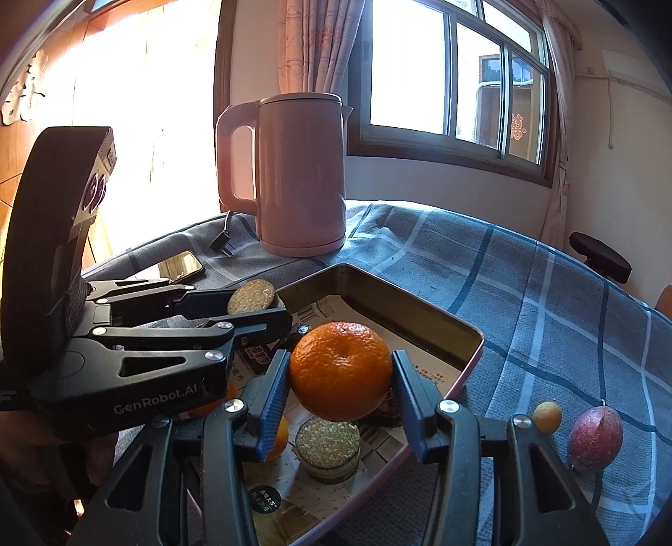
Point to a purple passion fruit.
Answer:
[594,433]

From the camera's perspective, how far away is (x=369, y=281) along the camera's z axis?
0.232 m

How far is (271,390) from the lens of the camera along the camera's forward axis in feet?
0.283

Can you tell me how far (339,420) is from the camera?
9.9 centimetres

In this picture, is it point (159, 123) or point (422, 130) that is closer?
point (159, 123)

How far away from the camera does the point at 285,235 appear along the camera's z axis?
348mm

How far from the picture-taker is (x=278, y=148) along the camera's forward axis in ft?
0.964

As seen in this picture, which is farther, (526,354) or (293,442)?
(526,354)

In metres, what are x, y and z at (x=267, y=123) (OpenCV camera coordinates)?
(-0.092, -0.215, 0.275)

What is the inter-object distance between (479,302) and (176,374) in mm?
294

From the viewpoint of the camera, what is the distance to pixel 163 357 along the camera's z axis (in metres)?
0.075

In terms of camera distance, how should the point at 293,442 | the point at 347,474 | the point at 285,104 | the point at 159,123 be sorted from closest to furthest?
the point at 347,474 → the point at 293,442 → the point at 285,104 → the point at 159,123

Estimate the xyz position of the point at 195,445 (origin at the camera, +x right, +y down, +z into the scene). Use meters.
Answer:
(-0.045, 0.049, 0.061)

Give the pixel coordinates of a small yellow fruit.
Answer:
(547, 417)

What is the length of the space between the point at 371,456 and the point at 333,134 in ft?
1.156

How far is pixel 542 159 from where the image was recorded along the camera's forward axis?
55.09 inches

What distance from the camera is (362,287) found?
241 mm

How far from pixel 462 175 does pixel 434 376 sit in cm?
139.7

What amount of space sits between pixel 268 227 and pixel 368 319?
0.208 m
